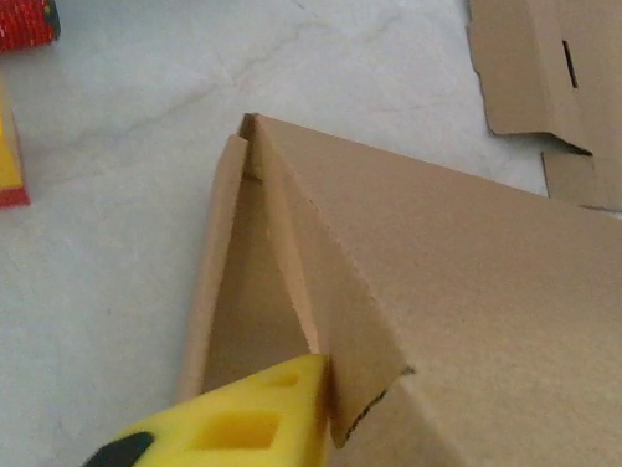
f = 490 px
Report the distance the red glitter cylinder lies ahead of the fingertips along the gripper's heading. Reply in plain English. The remaining forward travel before the fingers are even with the red glitter cylinder is 115 mm.
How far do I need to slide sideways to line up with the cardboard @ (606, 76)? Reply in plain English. With respect to the gripper tips, the lateral displacement of the cardboard @ (606, 76) is 181 mm right.
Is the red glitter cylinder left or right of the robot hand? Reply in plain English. The red glitter cylinder lies to the gripper's left.
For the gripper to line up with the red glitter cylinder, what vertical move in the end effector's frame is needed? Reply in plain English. From the hand camera's perspective, the red glitter cylinder is offset from the gripper centerline by 57 mm up.
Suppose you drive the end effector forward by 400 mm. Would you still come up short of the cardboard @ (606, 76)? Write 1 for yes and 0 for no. 0
